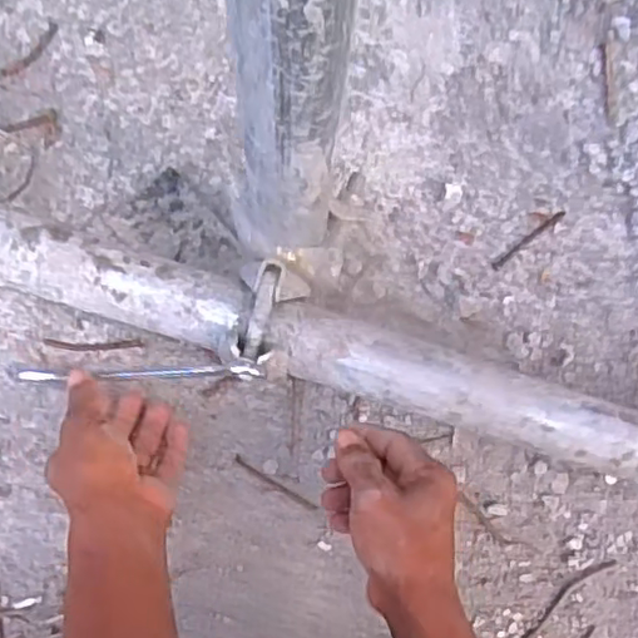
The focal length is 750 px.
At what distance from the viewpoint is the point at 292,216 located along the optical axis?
1.496 ft

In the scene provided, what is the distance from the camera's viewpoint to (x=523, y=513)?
0.58 meters

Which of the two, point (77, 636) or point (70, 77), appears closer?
point (77, 636)

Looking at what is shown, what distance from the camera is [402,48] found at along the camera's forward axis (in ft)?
2.14

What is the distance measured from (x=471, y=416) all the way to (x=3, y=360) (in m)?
0.35

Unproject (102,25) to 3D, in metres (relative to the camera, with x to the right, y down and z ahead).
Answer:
(-0.162, -0.209, 0.654)

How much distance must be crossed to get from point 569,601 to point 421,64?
442 millimetres

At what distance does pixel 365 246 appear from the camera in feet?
2.05

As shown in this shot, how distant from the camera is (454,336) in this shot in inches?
23.86

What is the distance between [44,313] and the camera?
1.960ft

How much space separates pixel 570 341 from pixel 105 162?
0.39 metres

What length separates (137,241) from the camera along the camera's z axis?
605 millimetres

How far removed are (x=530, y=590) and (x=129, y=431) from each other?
335 millimetres

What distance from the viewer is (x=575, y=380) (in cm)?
60.4

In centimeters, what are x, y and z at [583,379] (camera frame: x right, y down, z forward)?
(21.6, 5.3, 60.5)

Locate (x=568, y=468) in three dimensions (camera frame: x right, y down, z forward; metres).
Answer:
(0.202, 0.122, 0.585)

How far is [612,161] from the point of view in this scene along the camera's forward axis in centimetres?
63.7

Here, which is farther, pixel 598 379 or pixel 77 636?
pixel 598 379

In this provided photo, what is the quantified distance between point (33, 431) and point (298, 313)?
23.3 centimetres

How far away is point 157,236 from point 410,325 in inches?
8.04
